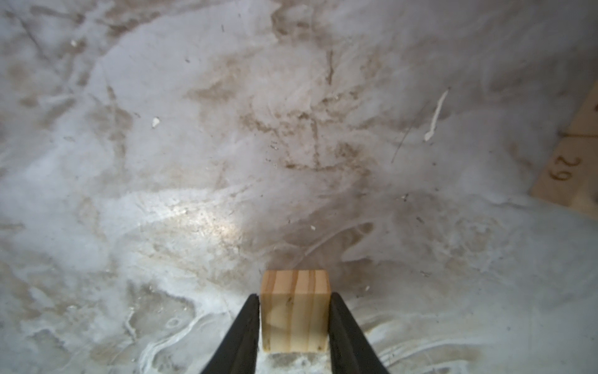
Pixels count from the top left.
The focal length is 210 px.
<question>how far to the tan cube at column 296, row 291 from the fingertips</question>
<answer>The tan cube at column 296, row 291 is 1.2 cm away.</answer>
